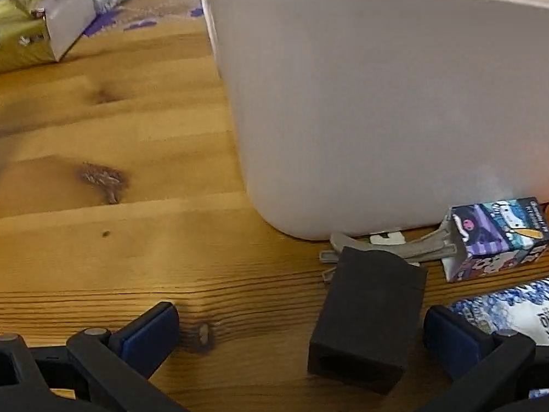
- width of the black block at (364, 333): 1.2 inches.
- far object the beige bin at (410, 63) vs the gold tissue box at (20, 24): The gold tissue box.
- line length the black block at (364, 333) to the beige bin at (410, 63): 3.2 inches.
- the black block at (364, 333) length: 1.9 inches.
